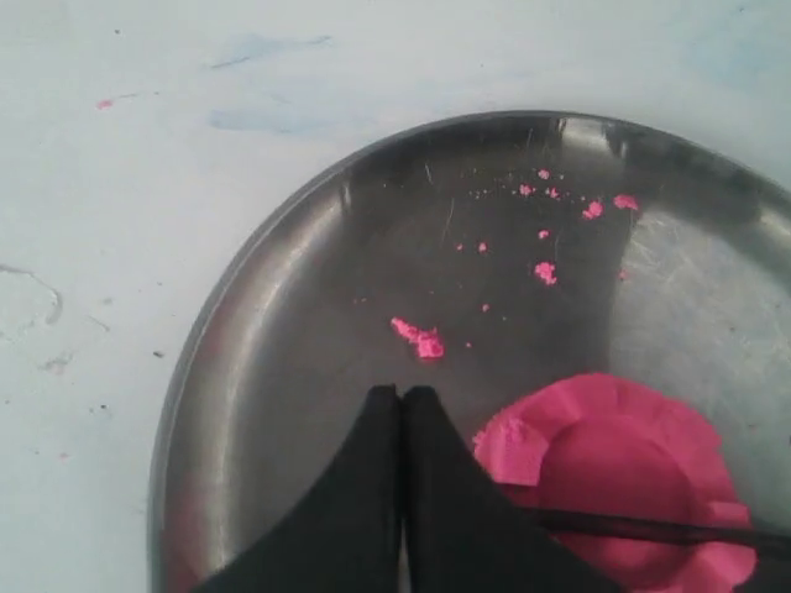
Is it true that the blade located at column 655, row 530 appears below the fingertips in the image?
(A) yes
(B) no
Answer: (A)
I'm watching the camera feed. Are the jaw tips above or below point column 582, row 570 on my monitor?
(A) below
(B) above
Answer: (B)
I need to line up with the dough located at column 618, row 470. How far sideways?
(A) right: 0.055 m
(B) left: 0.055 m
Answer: (A)
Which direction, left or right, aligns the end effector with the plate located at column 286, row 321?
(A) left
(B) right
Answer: (A)
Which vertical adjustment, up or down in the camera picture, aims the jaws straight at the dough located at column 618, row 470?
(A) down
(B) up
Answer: (A)
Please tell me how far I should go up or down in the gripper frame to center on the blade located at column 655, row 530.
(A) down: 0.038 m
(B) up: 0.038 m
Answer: (A)
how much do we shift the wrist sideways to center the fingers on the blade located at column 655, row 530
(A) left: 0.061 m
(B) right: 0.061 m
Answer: (B)
